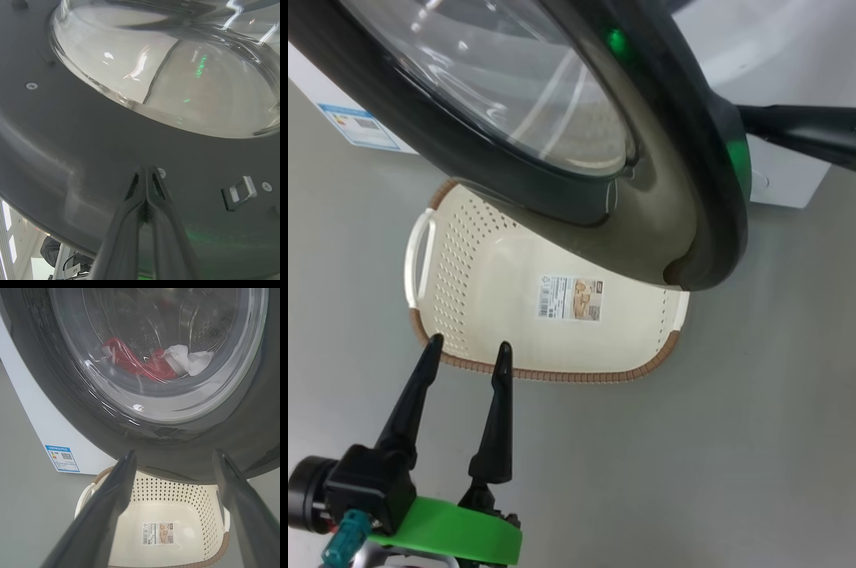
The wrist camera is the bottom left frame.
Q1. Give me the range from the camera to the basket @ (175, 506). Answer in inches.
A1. Approximately 20.7 in.

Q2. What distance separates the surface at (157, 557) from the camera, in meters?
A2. The surface at (157, 557) sits about 0.431 m away.

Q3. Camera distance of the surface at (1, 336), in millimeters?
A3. Around 375 mm.

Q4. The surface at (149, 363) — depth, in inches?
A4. I'd say 17.1 in.

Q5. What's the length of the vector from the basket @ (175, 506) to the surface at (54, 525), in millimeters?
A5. The distance is about 322 mm.

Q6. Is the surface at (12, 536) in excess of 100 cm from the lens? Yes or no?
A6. No

